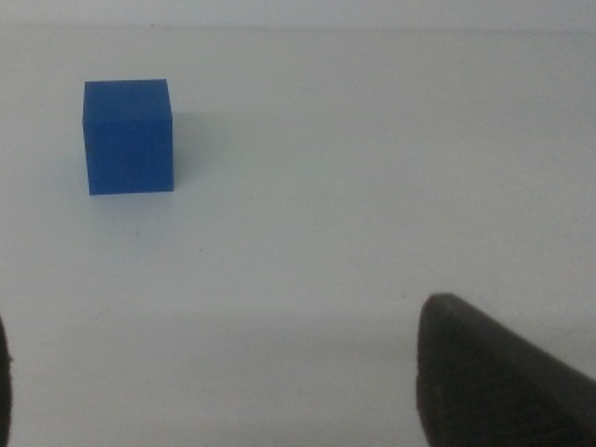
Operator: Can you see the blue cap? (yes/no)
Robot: no
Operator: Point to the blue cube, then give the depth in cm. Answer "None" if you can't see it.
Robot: (130, 135), 37.9 cm
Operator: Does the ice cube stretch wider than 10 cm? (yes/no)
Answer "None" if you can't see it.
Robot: None
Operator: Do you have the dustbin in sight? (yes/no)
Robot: no
